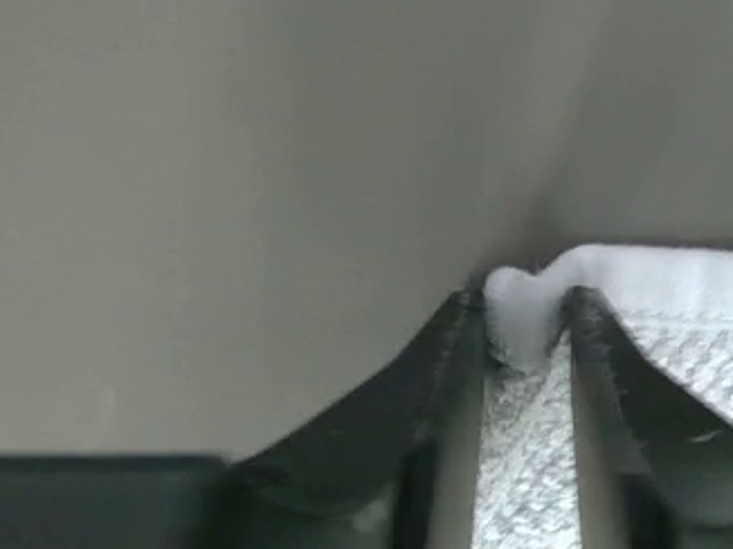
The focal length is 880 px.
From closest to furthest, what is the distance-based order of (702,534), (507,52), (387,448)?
(702,534)
(387,448)
(507,52)

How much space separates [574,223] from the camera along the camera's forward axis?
14.4 centimetres

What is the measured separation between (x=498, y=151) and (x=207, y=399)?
0.065 meters

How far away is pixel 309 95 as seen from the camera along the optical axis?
140 millimetres

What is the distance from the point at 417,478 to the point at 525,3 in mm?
84

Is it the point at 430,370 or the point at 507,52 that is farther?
the point at 507,52

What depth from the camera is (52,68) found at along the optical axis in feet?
0.463

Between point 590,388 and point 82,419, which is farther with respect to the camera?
point 82,419

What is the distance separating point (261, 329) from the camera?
154 mm

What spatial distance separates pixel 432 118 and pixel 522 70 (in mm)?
16

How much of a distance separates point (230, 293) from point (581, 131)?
64mm

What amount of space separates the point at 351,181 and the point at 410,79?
19 millimetres

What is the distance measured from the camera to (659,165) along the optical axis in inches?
5.51

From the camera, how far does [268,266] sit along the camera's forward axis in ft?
0.491

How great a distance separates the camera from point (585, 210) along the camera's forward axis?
143 mm

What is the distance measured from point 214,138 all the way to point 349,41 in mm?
26

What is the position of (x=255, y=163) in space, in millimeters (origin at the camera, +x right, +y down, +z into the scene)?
(-17, -18, 144)

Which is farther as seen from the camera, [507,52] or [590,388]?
[507,52]

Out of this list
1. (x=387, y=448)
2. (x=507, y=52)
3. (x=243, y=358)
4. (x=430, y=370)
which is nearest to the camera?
(x=387, y=448)

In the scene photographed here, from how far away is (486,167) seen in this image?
14.2 cm

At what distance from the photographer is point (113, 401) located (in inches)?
6.27

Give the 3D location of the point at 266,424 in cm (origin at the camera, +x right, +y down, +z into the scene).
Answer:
(-1.7, 2.5, 15.9)

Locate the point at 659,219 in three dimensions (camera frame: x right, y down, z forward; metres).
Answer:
(0.050, -0.009, 0.143)
